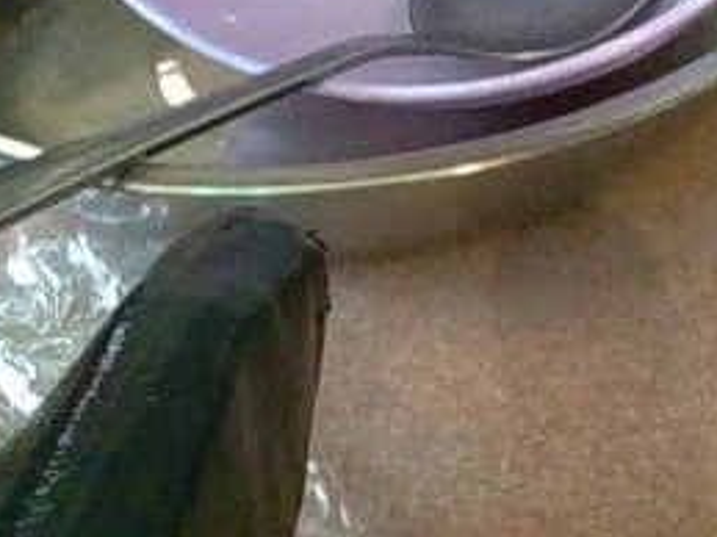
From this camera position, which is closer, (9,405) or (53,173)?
(53,173)

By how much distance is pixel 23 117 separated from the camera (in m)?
0.210

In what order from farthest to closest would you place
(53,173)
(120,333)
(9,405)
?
(9,405) > (53,173) > (120,333)

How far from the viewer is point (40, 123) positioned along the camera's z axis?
8.23 inches

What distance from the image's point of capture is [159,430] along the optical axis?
0.070m

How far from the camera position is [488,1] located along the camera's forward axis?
0.182 m

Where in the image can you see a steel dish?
[366, 139]

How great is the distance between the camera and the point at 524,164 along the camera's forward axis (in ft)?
0.459

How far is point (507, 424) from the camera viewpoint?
0.149 m

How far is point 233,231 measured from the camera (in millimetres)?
100

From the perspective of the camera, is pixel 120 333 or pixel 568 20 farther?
pixel 568 20

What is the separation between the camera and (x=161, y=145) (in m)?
0.144

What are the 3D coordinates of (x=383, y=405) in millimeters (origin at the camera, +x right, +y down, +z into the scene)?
(4, 19, 155)

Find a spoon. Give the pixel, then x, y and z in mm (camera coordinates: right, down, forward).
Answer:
(34,173), at (-38, -12, 137)

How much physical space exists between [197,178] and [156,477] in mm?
79

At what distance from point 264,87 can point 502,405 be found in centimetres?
5.4

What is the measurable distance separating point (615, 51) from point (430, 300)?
0.152ft

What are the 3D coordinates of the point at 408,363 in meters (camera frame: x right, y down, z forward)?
(0.007, 0.013, 0.160)

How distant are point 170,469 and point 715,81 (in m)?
0.102
